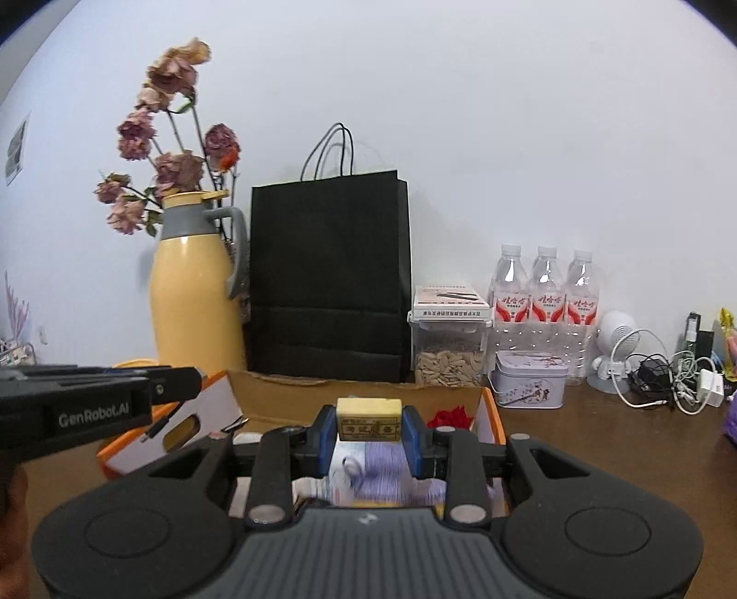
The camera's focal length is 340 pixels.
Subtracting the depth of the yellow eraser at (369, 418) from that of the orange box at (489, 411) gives one hundred seventy-seven millimetres.
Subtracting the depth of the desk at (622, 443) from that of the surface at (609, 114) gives seventy-two millimetres.
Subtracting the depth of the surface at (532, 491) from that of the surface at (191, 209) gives three hundred forty-four millimetres.
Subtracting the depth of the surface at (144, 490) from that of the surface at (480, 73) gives three hundred ninety-four millimetres.
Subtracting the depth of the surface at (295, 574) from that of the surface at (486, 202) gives four hundred seventy-seven millimetres.
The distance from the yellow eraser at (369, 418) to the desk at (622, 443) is three hundred ninety-two millimetres.
